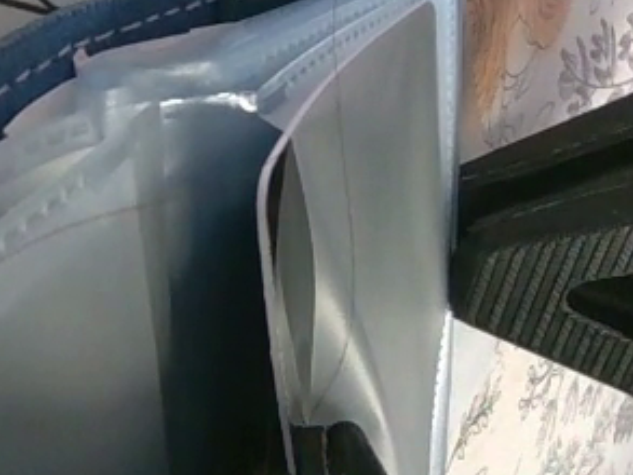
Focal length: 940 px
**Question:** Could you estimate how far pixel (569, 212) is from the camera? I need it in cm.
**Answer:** That's 12.8 cm.

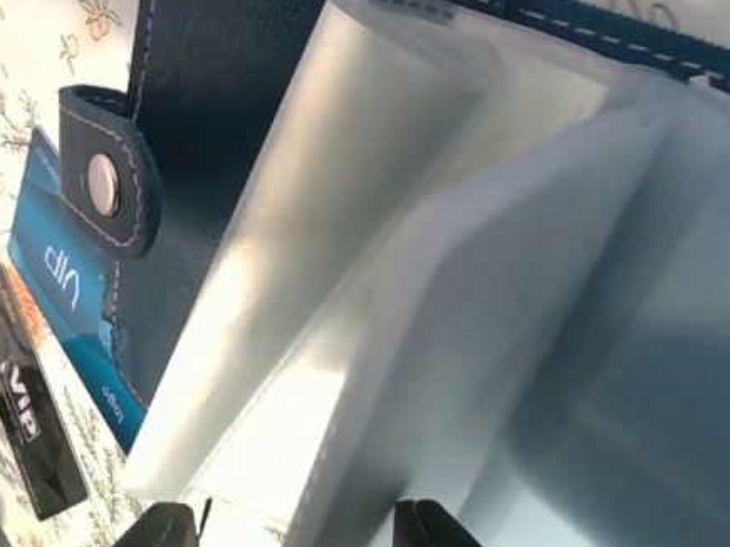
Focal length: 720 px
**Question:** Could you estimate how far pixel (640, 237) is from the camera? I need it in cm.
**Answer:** That's 9.4 cm.

